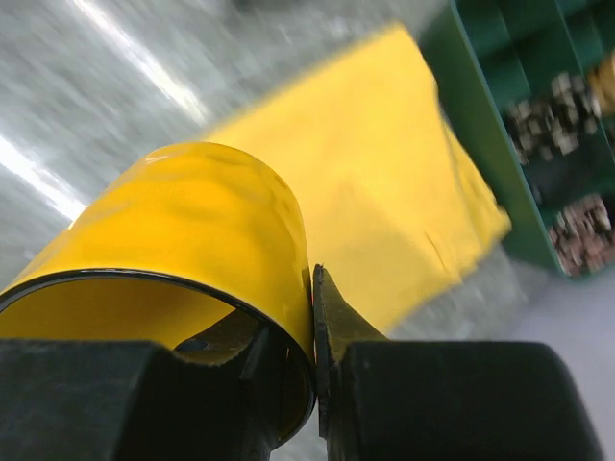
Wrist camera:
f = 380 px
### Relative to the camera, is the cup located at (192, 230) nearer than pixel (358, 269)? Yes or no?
Yes.

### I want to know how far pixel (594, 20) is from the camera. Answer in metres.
0.424 m.

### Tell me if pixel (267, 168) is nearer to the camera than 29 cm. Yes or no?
Yes.

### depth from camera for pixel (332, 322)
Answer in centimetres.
8.8 cm.

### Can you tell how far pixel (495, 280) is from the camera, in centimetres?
43.2 cm.

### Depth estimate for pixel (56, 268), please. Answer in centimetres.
8.1 cm.

